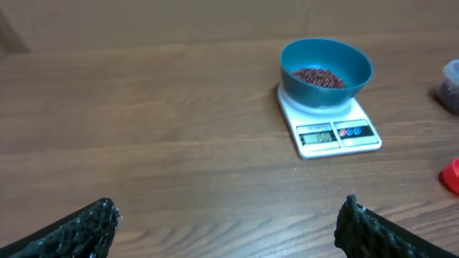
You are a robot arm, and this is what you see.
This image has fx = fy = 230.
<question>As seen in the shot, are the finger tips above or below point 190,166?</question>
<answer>Below.</answer>
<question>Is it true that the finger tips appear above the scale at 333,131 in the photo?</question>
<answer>No.</answer>
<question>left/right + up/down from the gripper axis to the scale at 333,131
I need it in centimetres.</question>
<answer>Right 19.1 cm, down 12.0 cm.</answer>
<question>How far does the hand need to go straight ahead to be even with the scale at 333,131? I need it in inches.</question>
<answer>12.4 in.</answer>
